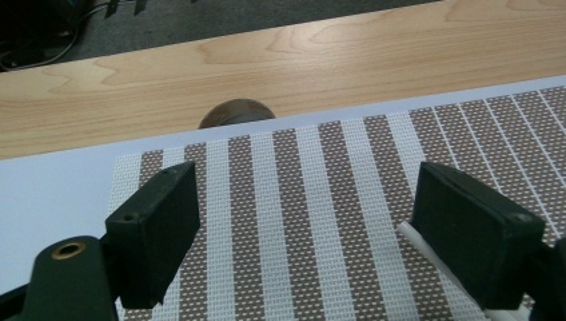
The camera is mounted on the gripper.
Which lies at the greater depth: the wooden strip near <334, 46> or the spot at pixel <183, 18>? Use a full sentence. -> From the camera's viewpoint, the farther of the wooden strip near <334, 46> and the spot at pixel <183, 18> is the spot at pixel <183, 18>.
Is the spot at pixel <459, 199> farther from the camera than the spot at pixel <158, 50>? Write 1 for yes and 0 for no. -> 0
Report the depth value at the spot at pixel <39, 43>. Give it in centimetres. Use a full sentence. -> The picture puts the spot at pixel <39, 43> at a depth of 116.4cm.
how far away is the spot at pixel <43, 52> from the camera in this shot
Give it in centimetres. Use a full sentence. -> In camera coordinates, the spot at pixel <43, 52> has a depth of 117.7cm.
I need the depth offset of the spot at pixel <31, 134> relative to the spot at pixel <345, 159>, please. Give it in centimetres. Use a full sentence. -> Along the depth axis, the spot at pixel <31, 134> lies beyond the spot at pixel <345, 159> by 5.6cm.
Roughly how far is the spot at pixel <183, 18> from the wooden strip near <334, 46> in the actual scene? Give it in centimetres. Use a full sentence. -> The wooden strip near <334, 46> lies at a distance from the spot at pixel <183, 18> of about 122.8cm.
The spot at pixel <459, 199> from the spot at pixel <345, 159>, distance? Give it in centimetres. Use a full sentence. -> The segment joining the spot at pixel <459, 199> and the spot at pixel <345, 159> has a length of 6.5cm.
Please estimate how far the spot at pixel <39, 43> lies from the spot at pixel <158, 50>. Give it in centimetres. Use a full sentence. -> A string stretched from the spot at pixel <39, 43> to the spot at pixel <158, 50> would measure 135.9cm.
